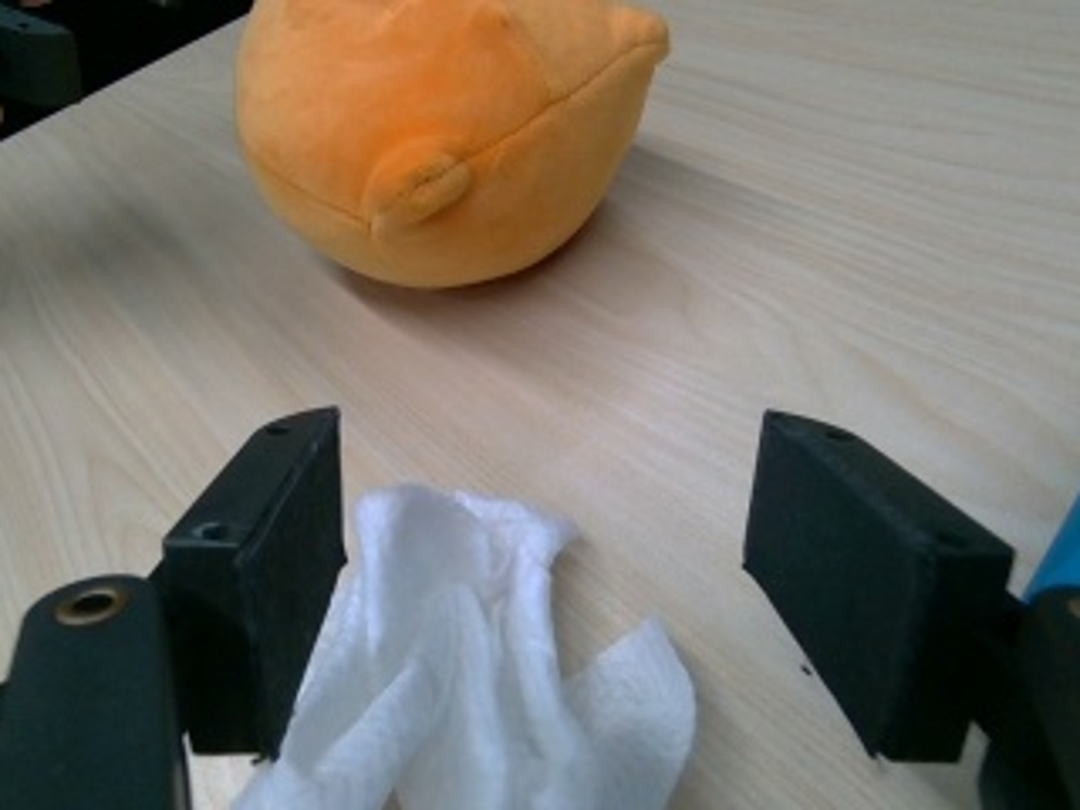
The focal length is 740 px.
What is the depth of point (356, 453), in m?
0.226
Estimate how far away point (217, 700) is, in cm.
7.1
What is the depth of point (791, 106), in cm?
29.9
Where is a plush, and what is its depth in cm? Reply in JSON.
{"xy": [437, 113], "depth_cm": 19.5}
